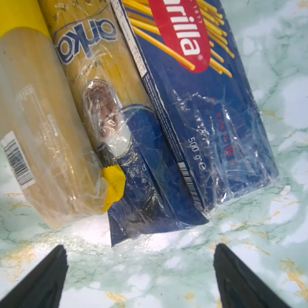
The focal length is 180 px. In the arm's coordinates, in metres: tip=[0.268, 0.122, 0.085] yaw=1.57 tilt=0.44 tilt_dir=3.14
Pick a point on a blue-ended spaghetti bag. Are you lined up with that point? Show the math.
Blue-ended spaghetti bag: at (146, 196)
Spot straight below the gripper: (137, 223)
Gap right in the picture: about 0.007 m
Gap up in the picture: about 0.020 m
Picture right, in the arm's axes = (cos(yaw), sin(yaw)) = (cos(1.57), sin(1.57)) = (0.001, 1.000)
Picture up, in the arm's axes = (-sin(yaw), cos(yaw)) = (-1.000, 0.001)
Move = gap right * picture right + gap up * picture up = 0.007 * (0.001, 1.000) + 0.020 * (-1.000, 0.001) = (-0.020, 0.007) m
Goal = tip + move = (0.268, 0.122) + (-0.020, 0.007) = (0.248, 0.129) m
Length of the move = sqrt((-0.020)^2 + 0.007^2) = 0.021 m
Lined up (within 0.02 m)? 0.021 >= 0.02, so no
